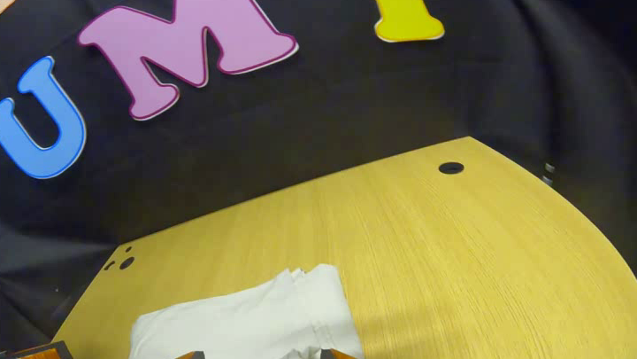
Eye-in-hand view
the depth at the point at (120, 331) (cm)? Roughly 36.4 cm
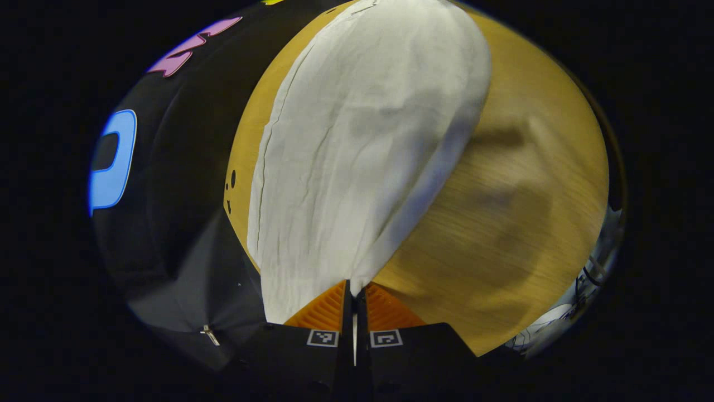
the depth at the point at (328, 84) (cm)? Roughly 16.3 cm
